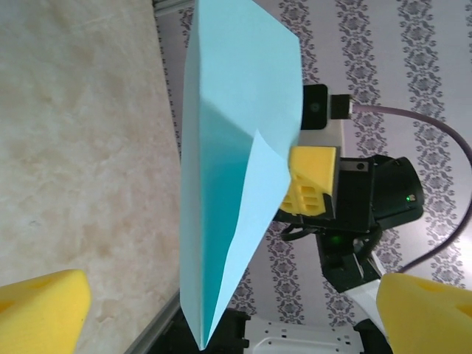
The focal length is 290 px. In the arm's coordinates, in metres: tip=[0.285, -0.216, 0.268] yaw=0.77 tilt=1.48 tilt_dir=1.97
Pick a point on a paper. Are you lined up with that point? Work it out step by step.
Paper: at (230, 209)
Going straight down, the gripper lands at: (218, 286)
Gap right in the image ≈ -0.012 m (measured in the arm's xy plane; from this camera angle, the point appears right of the landing spot)
Gap up in the image ≈ 0.022 m
Image right, in the arm's axes = (cos(yaw), sin(yaw)) = (cos(0.77), sin(0.77)) = (0.718, 0.696)
Image up, in the arm's axes = (-sin(yaw), cos(yaw)) = (-0.696, 0.718)
Move = gap right × image right + gap up × image up = -0.012 × (0.718, 0.696) + 0.022 × (-0.696, 0.718) = (-0.024, 0.007) m
Goal = tip + move = (0.285, -0.216) + (-0.024, 0.007) = (0.261, -0.209) m
Length of the move = √((-0.024)² + 0.007²) = 0.025 m
Lined up (within 0.02 m)? 0.025 ≥ 0.02, so no
